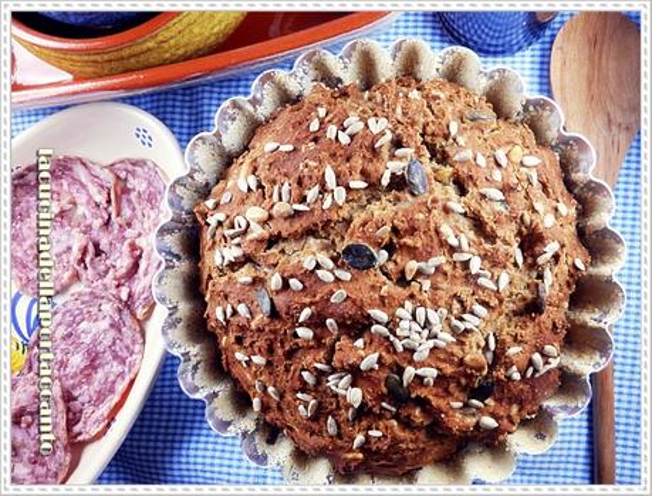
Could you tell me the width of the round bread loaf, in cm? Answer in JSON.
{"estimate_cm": 19.4}

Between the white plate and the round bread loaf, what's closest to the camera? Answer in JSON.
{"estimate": "round bread loaf"}

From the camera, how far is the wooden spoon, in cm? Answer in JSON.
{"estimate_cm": 73.3}

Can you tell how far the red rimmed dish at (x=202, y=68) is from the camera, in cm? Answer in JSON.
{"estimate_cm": 73.9}

